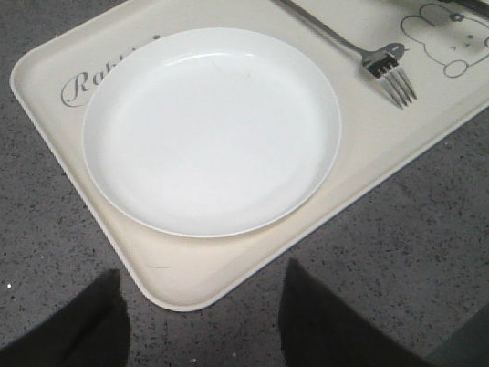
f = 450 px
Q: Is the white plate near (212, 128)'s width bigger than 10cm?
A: Yep.
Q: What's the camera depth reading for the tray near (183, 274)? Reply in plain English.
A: The distance between the lens and the tray near (183, 274) is 28.7cm.
